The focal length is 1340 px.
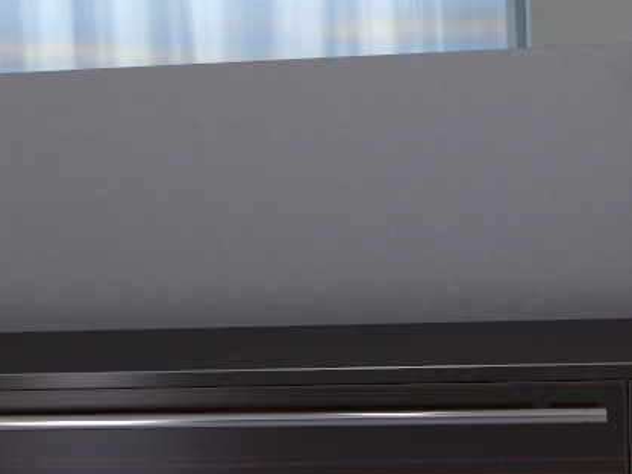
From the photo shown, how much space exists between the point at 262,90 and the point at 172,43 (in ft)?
10.0

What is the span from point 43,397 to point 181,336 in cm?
38

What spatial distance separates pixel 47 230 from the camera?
229 centimetres

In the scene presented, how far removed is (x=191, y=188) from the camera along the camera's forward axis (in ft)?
7.42

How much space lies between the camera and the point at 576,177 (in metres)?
2.22

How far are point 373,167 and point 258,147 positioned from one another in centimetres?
20

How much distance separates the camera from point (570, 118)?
2.21 metres

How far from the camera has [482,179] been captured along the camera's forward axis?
2.23 m

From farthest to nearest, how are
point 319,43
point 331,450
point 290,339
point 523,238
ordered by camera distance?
point 319,43, point 523,238, point 290,339, point 331,450

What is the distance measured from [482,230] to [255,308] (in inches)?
15.7

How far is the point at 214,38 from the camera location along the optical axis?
5.17 m

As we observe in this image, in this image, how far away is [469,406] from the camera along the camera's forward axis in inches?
70.0

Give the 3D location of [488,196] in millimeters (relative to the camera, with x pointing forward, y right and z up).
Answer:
(2229, 283, 67)

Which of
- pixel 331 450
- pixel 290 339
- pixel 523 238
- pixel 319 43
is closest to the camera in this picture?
pixel 331 450

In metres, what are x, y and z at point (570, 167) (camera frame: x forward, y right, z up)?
(2.22, 0.41, 0.11)

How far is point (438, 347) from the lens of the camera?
76.8 inches

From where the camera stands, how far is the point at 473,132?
222cm

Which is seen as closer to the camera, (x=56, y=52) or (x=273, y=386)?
(x=273, y=386)

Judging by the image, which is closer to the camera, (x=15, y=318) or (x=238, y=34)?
(x=15, y=318)

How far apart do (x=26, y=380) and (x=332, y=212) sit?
0.65m

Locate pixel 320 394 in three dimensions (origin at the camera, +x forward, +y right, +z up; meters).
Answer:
(1.79, 0.01, -0.21)

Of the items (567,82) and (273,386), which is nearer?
(273,386)

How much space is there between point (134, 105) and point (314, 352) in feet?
1.93
